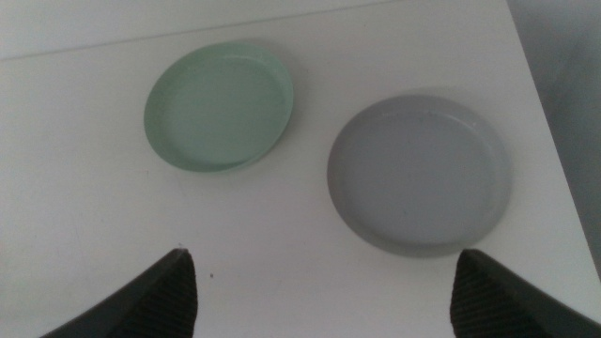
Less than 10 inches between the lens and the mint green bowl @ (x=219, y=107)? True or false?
false
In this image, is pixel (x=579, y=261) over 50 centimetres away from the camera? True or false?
false
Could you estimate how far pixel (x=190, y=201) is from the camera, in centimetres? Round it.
~49 centimetres
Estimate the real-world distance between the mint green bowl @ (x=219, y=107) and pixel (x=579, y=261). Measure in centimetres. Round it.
~43 centimetres
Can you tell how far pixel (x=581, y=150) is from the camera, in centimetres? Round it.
~69 centimetres
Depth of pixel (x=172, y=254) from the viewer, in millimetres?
~112 millimetres
